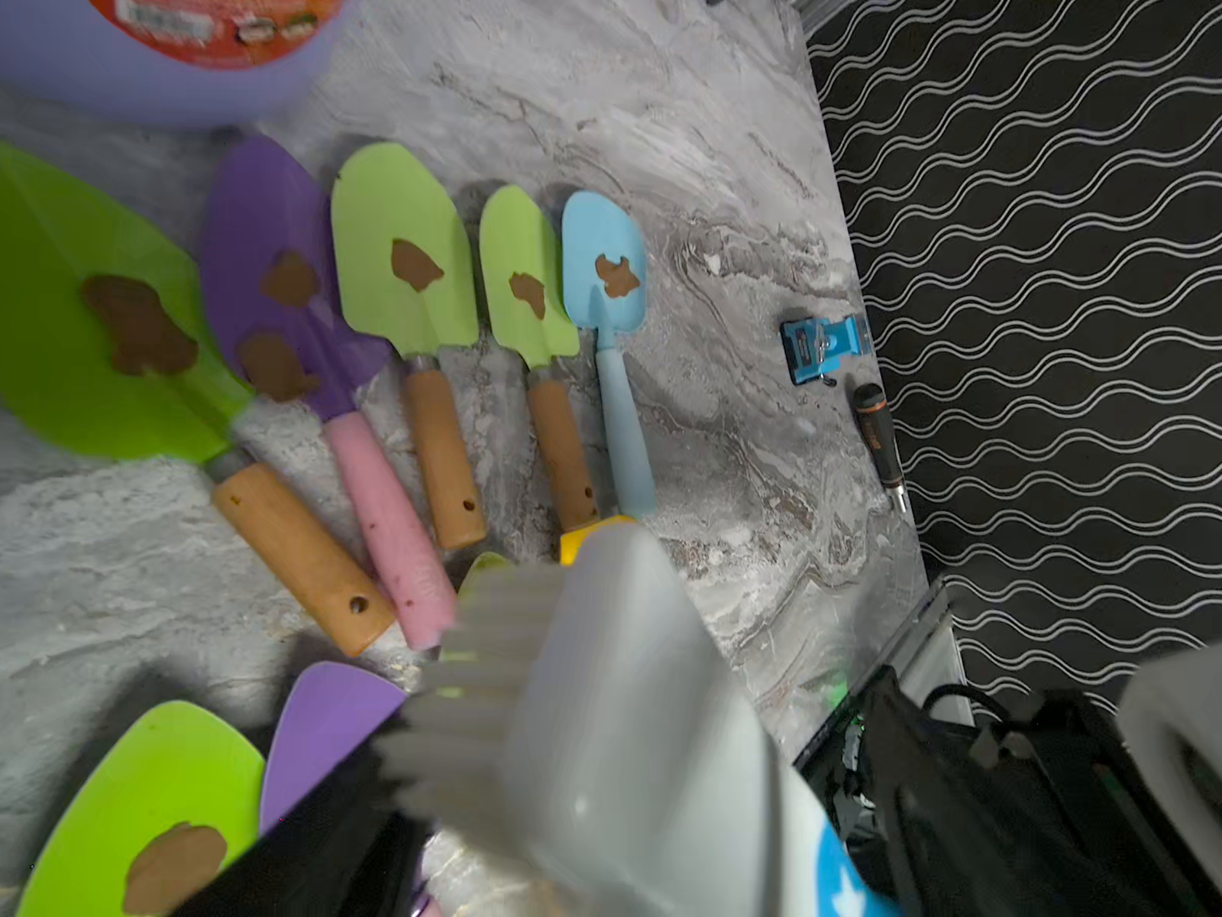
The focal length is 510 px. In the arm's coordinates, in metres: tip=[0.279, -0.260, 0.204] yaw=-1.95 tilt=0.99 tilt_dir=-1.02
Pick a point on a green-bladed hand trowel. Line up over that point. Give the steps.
Green-bladed hand trowel: pixel (402, 246)
Going straight down, the gripper lands at: (374, 641)
Gap right in the image: about -0.015 m, after correcting for the viewing angle (in raw pixels, the point is right of the landing spot)
Gap up in the image: about 0.180 m
Image right, in the arm's axes = (cos(yaw), sin(yaw)) = (cos(-1.95), sin(-1.95)) = (-0.370, -0.929)
Image up, in the arm's axes = (-sin(yaw), cos(yaw)) = (0.929, -0.370)
Move = gap right * image right + gap up * image up = -0.015 * (-0.370, -0.929) + 0.180 * (0.929, -0.370) = (0.173, -0.053) m
Target = tip + move = (0.279, -0.260) + (0.173, -0.053) = (0.452, -0.313) m
Length of the move = sqrt(0.173^2 + (-0.053)^2) = 0.181 m
Already lined up (within 0.02 m)? 0.181 >= 0.02, so no
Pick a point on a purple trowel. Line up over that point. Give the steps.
Purple trowel: pixel (285, 335)
Going straight down, the gripper lands at: (374, 641)
Gap right in the image: about -0.054 m
Gap up in the image: about 0.120 m
Image right, in the arm's axes = (cos(yaw), sin(yaw)) = (cos(-1.95), sin(-1.95)) = (-0.370, -0.929)
Image up, in the arm's axes = (-sin(yaw), cos(yaw)) = (0.929, -0.370)
Move = gap right * image right + gap up * image up = -0.054 * (-0.370, -0.929) + 0.120 * (0.929, -0.370) = (0.131, 0.006) m
Target = tip + move = (0.279, -0.260) + (0.131, 0.006) = (0.410, -0.254) m
Length of the move = sqrt(0.131^2 + 0.006^2) = 0.131 m
Already lined up (within 0.02 m)? 0.131 >= 0.02, so no
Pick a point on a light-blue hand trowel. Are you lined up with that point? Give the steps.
Light-blue hand trowel: pixel (606, 265)
Going straight down, the gripper lands at: (374, 641)
Gap right in the image: about 0.111 m
Gap up in the image: about 0.223 m
Image right, in the arm's axes = (cos(yaw), sin(yaw)) = (cos(-1.95), sin(-1.95)) = (-0.370, -0.929)
Image up, in the arm's axes = (-sin(yaw), cos(yaw)) = (0.929, -0.370)
Move = gap right * image right + gap up * image up = 0.111 * (-0.370, -0.929) + 0.223 * (0.929, -0.370) = (0.166, -0.186) m
Target = tip + move = (0.279, -0.260) + (0.166, -0.186) = (0.445, -0.446) m
Length of the move = sqrt(0.166^2 + (-0.186)^2) = 0.249 m
Lined up (within 0.02 m)? 0.249 >= 0.02, so no
